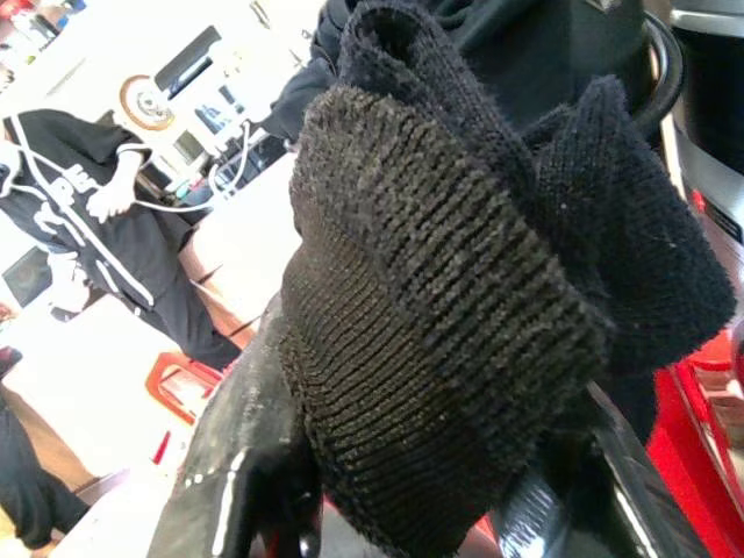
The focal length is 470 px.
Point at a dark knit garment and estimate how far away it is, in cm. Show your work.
Position in the image: (443, 340)
Edges: (305, 428), (511, 171)
Size in the image = sqrt((511 - 305)^2 + (428 - 171)^2) = 329 px
Real size: about 4.1 cm
Distance from the camera = focal length * real size / size in the image = 470 * 4.1 / 329 = 5.9 cm
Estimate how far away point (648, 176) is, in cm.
6.1
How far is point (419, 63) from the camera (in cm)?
6.3
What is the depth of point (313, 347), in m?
0.062
